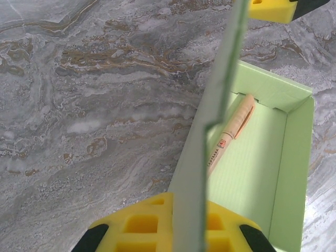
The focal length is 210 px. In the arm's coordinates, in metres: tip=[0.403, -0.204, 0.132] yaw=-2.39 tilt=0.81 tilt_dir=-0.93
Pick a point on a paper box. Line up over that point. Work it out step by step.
Paper box: pixel (257, 173)
Spot straight below the gripper: (160, 204)
Error right in the picture ~ 0.097 m
Error up in the picture ~ 0.028 m
Picture right, in the arm's axes = (cos(yaw), sin(yaw)) = (cos(-2.39), sin(-2.39)) = (-0.731, -0.683)
Picture up, in the arm's axes = (-sin(yaw), cos(yaw)) = (0.683, -0.731)
Move = error right * picture right + error up * picture up = 0.097 * (-0.731, -0.683) + 0.028 * (0.683, -0.731) = (-0.052, -0.087) m
Goal = tip + move = (0.403, -0.204) + (-0.052, -0.087) = (0.351, -0.291) m
Length of the move = sqrt((-0.052)**2 + (-0.087)**2) = 0.101 m
Lined up already (within 0.02 m)? 0.101 >= 0.02, so no
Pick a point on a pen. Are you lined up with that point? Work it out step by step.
Pen: pixel (231, 131)
Spot straight below the gripper: (160, 204)
Error right in the picture ~ 0.069 m
Error up in the picture ~ 0.068 m
Picture right, in the arm's axes = (cos(yaw), sin(yaw)) = (cos(-2.39), sin(-2.39)) = (-0.731, -0.683)
Picture up, in the arm's axes = (-sin(yaw), cos(yaw)) = (0.683, -0.731)
Move = error right * picture right + error up * picture up = 0.069 * (-0.731, -0.683) + 0.068 * (0.683, -0.731) = (-0.004, -0.097) m
Goal = tip + move = (0.403, -0.204) + (-0.004, -0.097) = (0.399, -0.301) m
Length of the move = sqrt((-0.004)**2 + (-0.097)**2) = 0.097 m
Lined up (within 0.02 m)? 0.097 >= 0.02, so no
